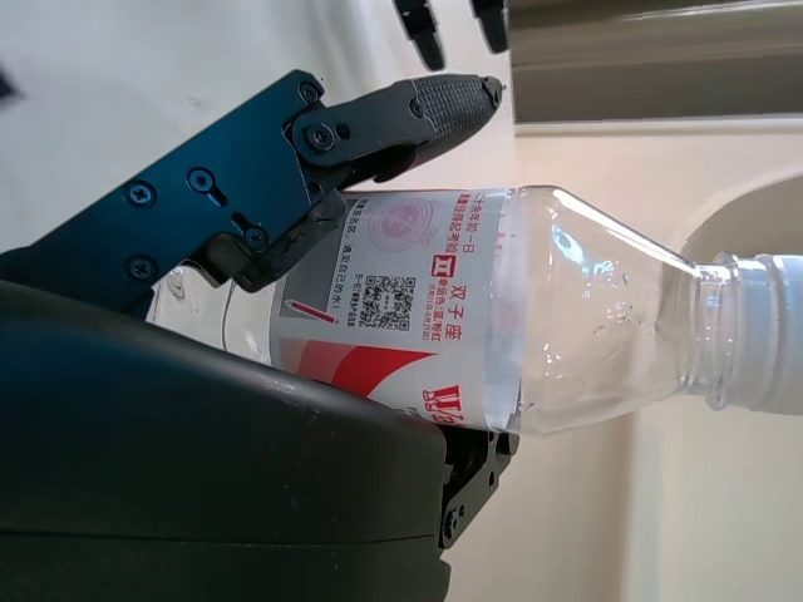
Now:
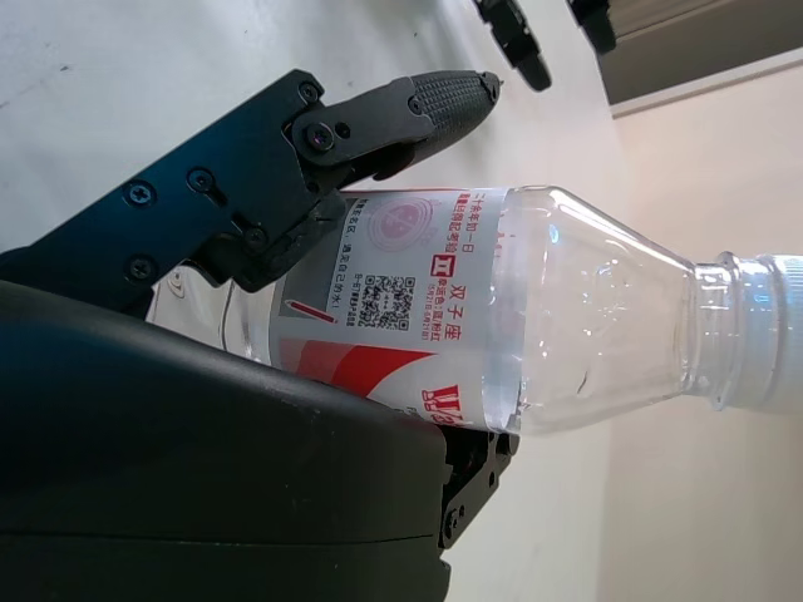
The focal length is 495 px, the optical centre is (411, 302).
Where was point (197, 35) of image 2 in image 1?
out of view
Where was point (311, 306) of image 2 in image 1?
moved
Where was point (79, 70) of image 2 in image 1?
out of view
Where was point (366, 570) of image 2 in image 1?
on the gripper
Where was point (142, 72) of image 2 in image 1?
out of view
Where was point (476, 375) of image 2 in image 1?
moved
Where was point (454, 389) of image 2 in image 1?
moved
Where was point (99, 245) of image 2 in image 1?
on the gripper
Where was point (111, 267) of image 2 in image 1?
on the gripper
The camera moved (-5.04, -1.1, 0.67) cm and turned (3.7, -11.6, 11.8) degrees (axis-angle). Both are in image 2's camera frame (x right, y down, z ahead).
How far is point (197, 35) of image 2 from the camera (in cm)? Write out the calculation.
In image 1: out of view, so can't triangulate
Depth ~ 18.5 cm
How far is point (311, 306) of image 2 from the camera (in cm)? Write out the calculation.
In image 1: it moved, so can't triangulate
Depth ~ 9.8 cm
